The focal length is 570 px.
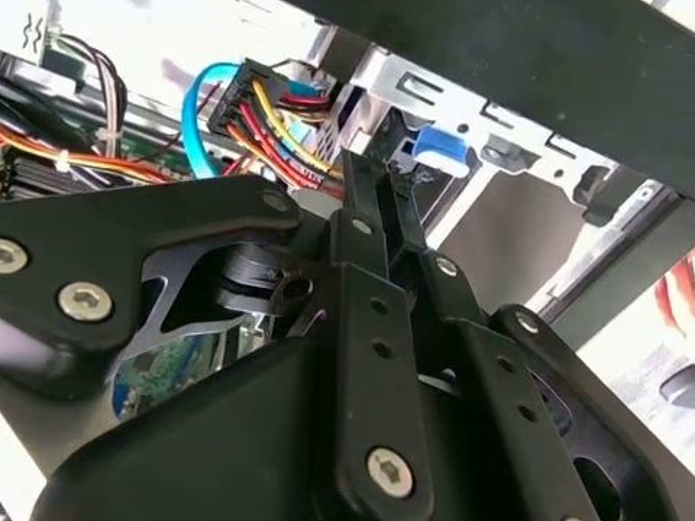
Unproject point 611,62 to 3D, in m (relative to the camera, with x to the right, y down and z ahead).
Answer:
(0.065, -0.048, 0.140)

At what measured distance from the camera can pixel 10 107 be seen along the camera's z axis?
209 millimetres

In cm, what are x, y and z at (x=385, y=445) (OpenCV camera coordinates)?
(0.4, 2.2, 6.9)

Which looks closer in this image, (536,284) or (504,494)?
(504,494)

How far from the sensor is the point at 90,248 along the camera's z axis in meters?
0.08

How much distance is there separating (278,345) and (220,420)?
0.063ft

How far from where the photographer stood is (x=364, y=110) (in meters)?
0.18

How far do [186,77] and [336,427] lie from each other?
284 mm

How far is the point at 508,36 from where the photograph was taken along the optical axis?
0.438 feet

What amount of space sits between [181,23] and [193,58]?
0.76 inches

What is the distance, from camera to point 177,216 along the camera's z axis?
9.3 centimetres

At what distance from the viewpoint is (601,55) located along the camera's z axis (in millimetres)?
138

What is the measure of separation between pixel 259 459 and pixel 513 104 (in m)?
0.11

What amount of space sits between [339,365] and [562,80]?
10.3 cm

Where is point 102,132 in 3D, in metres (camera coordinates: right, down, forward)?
(-0.113, -0.059, 0.257)

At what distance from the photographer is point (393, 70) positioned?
0.14m

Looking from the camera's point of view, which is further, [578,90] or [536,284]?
[536,284]

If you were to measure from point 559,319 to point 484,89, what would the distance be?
0.307 feet

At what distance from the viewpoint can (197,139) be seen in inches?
6.64

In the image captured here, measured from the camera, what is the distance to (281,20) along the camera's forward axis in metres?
0.13

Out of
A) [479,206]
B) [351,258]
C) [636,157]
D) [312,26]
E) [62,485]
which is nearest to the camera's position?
[62,485]

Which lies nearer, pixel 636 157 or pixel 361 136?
pixel 636 157

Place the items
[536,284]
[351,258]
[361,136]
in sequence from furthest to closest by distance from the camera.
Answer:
[536,284] → [361,136] → [351,258]
